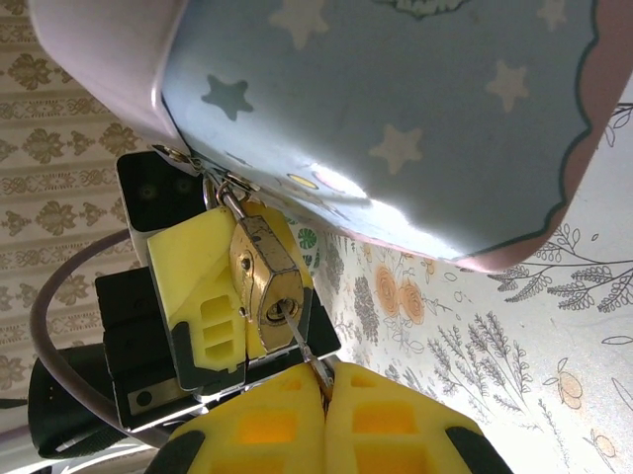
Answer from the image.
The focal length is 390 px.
**Question:** What is the two-direction offset between the gripper axis and the pale blue starred tin at (396, 118)? Report lengths in millimetres.
**Answer:** right 8 millimeters; up 65 millimeters

**Question:** From the camera, how far is the pale blue starred tin at (396, 118)? Report lengths in millimetres.
**Answer:** 48 millimeters

**Question:** In this wrist-cam shot, is the small brass padlock at (265, 278) on the left or the right side of the fingers?
**Answer:** left

**Question:** How far does the hand need to go straight ahead to be even with the small brass padlock at (265, 278)? Report lengths in millimetres.
**Answer:** 14 millimeters

